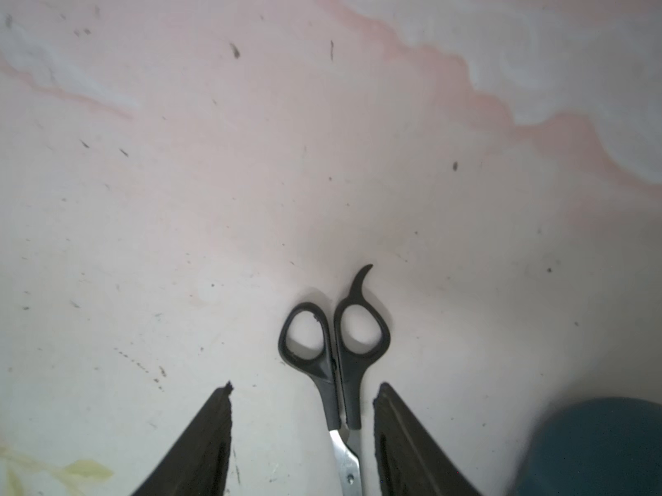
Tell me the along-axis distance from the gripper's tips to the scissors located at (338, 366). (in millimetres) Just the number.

36

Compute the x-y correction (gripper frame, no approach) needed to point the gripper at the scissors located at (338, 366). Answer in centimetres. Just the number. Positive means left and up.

[-1.8, -2.4]

